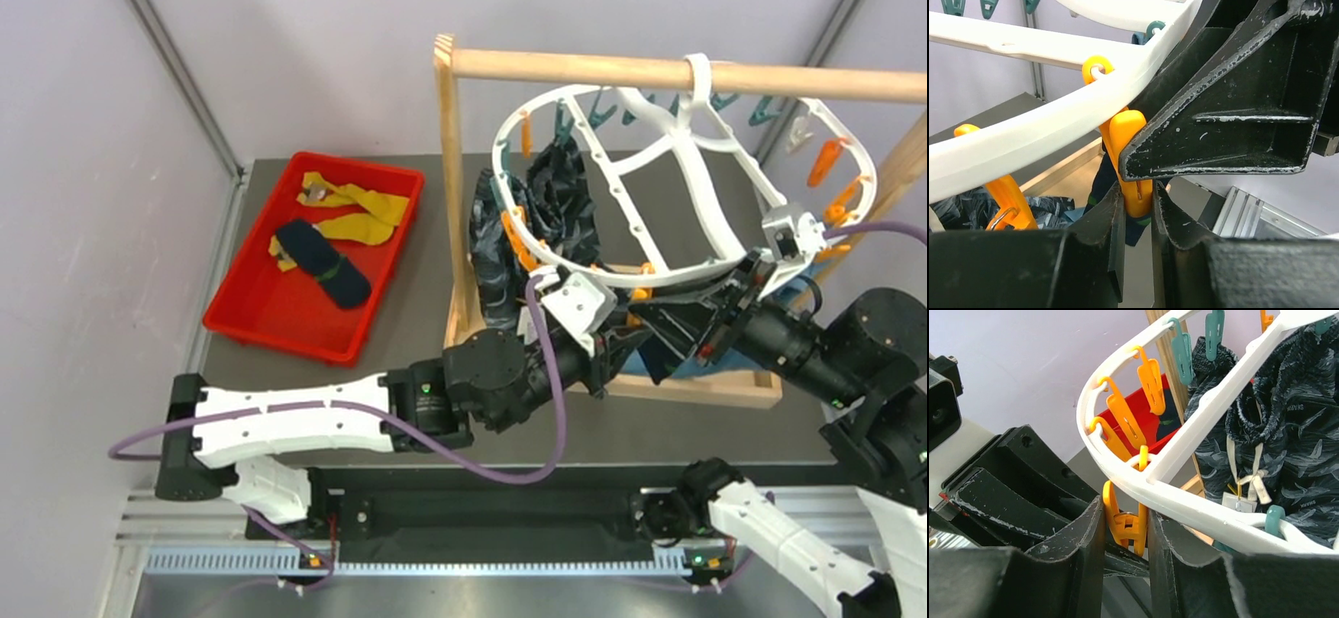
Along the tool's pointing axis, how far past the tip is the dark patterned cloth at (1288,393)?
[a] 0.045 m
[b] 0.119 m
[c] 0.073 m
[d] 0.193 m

[d]

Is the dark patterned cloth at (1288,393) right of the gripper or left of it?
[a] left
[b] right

[b]

